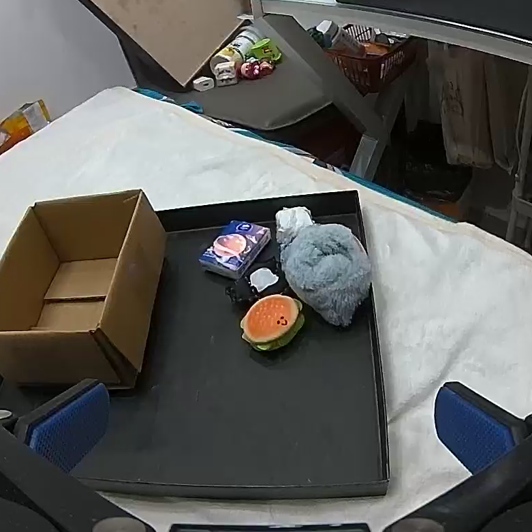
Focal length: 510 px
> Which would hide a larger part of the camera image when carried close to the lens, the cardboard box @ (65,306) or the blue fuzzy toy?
the cardboard box
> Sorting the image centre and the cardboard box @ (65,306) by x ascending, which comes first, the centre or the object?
the object
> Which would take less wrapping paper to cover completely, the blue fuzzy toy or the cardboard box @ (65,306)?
the blue fuzzy toy
